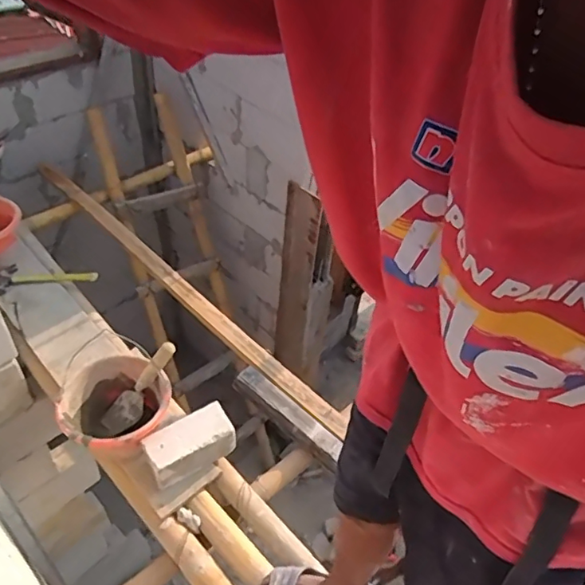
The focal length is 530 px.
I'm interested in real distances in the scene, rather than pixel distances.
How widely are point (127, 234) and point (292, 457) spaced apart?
100.0 centimetres

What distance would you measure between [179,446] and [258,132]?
1169 millimetres

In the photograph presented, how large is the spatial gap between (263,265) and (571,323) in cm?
220.1

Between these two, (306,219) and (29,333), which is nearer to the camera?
(29,333)

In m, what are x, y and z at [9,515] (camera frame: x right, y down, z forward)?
(-0.598, 0.470, 1.127)

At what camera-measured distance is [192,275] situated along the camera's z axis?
2.275 meters

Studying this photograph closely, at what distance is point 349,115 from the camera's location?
0.892ft

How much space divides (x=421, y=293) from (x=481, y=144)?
119 mm

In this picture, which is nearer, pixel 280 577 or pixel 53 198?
pixel 280 577

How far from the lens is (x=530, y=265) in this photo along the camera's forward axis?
196mm

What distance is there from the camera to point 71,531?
2012 mm

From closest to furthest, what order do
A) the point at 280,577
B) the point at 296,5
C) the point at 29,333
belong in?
the point at 296,5 < the point at 280,577 < the point at 29,333

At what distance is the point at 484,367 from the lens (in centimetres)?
25.4

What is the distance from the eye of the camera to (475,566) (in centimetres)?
53.4

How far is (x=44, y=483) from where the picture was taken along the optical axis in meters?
1.716

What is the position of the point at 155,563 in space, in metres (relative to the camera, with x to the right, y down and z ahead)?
(-0.298, 0.591, 1.164)

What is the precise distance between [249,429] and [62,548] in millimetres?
990

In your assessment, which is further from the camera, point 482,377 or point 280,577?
point 280,577

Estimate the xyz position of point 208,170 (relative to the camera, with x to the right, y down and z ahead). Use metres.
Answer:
(-0.352, -0.512, 2.233)

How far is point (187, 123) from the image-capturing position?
2.172 meters

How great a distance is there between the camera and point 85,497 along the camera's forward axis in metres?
2.010

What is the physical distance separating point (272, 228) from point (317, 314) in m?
0.463

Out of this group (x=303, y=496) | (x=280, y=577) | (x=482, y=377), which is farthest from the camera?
(x=303, y=496)
